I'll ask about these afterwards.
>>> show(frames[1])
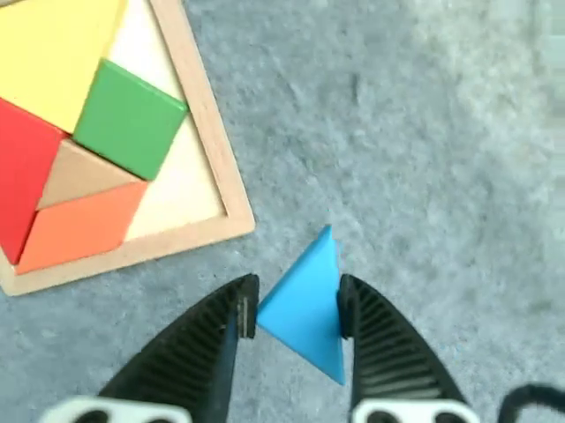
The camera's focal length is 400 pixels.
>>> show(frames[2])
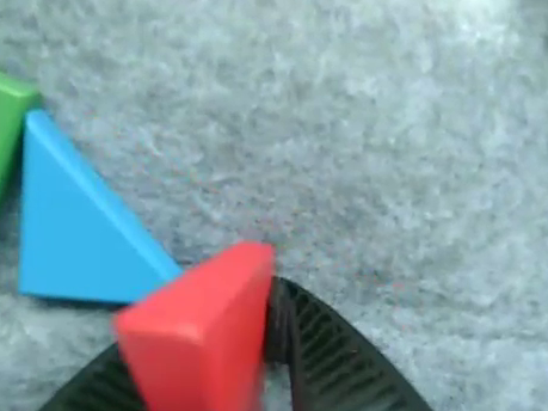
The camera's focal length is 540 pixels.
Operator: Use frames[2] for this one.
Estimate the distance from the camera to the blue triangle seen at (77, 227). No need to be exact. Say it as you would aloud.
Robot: Nine centimetres.
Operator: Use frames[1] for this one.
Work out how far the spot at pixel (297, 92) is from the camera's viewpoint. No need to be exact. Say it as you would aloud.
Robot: Seventeen centimetres.
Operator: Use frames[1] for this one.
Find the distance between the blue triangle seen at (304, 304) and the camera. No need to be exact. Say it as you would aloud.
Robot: Twelve centimetres.
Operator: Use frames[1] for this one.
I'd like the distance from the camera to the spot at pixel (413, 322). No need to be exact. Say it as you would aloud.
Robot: Twenty-one centimetres.
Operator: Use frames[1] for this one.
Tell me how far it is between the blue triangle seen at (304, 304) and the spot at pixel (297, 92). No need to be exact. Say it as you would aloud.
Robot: Ten centimetres.
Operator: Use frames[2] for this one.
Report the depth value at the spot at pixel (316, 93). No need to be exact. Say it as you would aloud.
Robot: Ten centimetres.
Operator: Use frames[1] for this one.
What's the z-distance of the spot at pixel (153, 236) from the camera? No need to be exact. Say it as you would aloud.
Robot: Eighteen centimetres.
